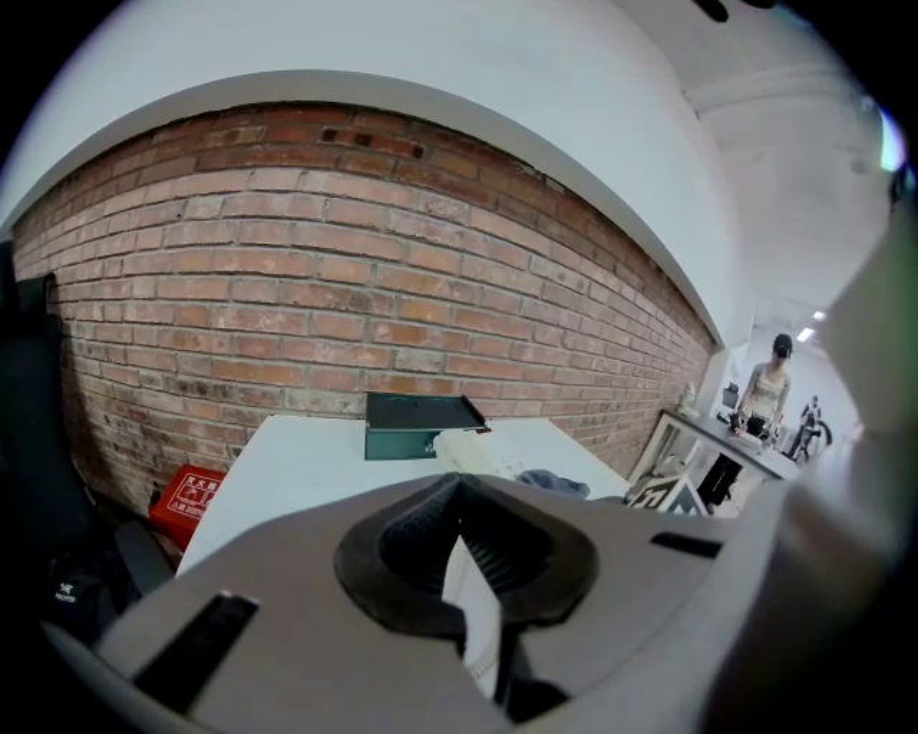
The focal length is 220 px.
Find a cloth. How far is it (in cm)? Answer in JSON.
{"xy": [540, 478], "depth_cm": 32.7}
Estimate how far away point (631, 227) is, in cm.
50.2
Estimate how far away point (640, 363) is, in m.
0.85
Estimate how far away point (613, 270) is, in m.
0.62
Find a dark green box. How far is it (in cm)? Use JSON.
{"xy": [403, 425], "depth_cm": 39.8}
